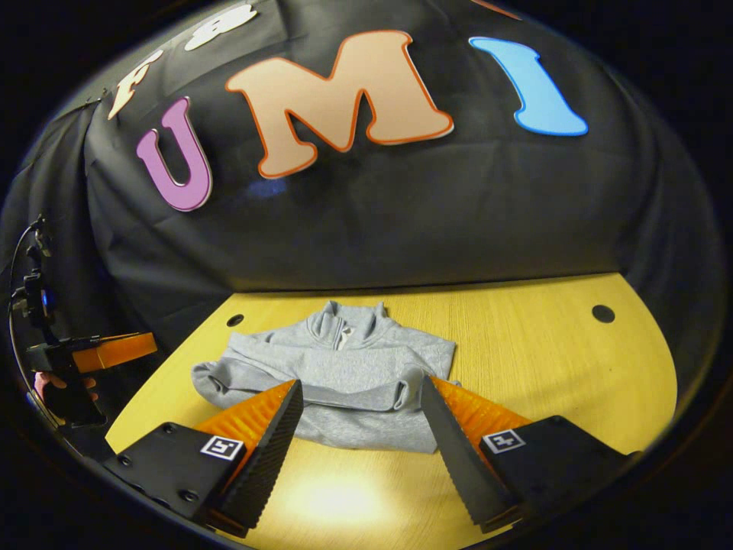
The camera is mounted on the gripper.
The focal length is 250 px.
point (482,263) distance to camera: 45.7 centimeters
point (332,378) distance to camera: 33.6 centimeters
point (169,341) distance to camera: 68.7 centimeters
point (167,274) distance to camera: 61.0 centimeters
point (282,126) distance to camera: 37.0 centimeters
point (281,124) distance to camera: 36.7 centimeters
